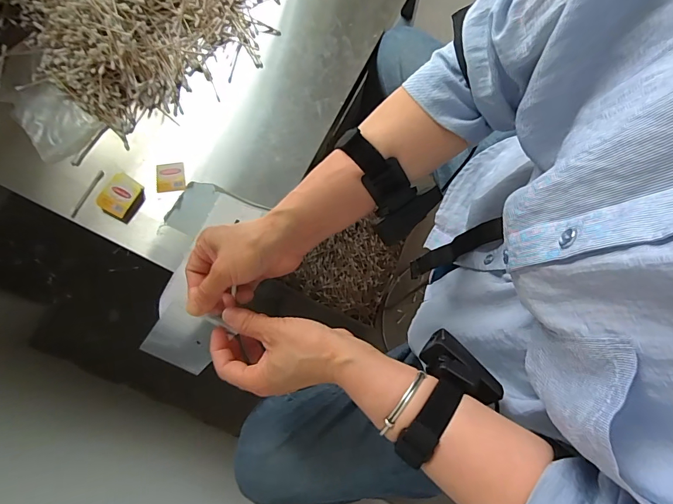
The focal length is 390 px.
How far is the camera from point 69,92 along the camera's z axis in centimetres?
54.7

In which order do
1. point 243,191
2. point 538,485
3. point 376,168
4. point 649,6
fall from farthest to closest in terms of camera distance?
1. point 243,191
2. point 376,168
3. point 538,485
4. point 649,6

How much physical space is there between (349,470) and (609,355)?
12.52 inches

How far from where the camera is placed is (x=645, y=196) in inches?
6.99

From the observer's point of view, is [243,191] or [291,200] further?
[243,191]

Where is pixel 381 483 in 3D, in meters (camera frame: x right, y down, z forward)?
(0.050, 0.254, 0.427)

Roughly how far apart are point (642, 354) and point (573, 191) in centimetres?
8.8

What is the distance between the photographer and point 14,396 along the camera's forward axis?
810mm

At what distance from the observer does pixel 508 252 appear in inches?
10.84

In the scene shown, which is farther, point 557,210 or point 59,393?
point 59,393

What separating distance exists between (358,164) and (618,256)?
0.210 m

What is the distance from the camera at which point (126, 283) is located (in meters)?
0.949

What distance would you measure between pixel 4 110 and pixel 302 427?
1.923ft

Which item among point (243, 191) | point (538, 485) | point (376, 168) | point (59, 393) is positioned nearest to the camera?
point (538, 485)

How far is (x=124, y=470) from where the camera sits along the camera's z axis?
31.83 inches

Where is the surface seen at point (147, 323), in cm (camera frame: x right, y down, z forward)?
(-44.8, 17.0, 92.6)

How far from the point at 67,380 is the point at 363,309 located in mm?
682

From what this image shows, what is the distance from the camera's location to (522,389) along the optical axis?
1.175ft

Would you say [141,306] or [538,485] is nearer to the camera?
[538,485]

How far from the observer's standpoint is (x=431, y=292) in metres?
0.511

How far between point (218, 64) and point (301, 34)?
0.439ft

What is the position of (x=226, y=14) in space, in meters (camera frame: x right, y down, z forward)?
(-0.166, -0.358, 0.589)

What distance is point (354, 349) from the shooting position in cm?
32.9
